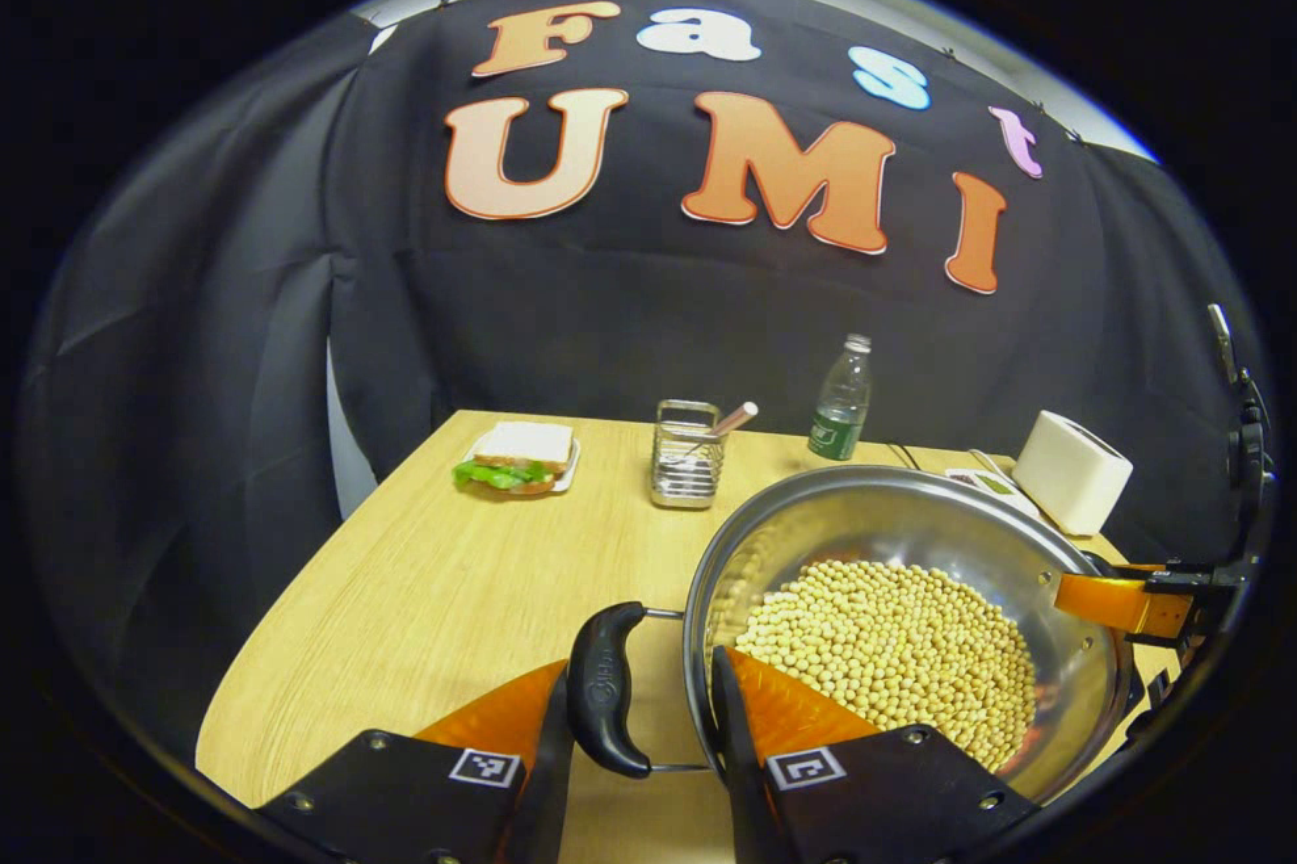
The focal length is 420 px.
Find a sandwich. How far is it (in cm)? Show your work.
Position in the image: (520, 456)
Opposite edges: (473, 455), (568, 461)
Apparent size = √((568 − 473)² + (461 − 455)²) = 95 px
Actual size ≈ 10.9 cm
Depth = focal length × actual size ÷ apparent size = 420 × 10.9 ÷ 95 = 48.2 cm
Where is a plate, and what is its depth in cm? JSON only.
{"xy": [562, 485], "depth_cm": 48.1}
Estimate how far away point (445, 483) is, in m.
0.46
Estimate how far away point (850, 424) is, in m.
0.47
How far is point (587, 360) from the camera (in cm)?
74.5
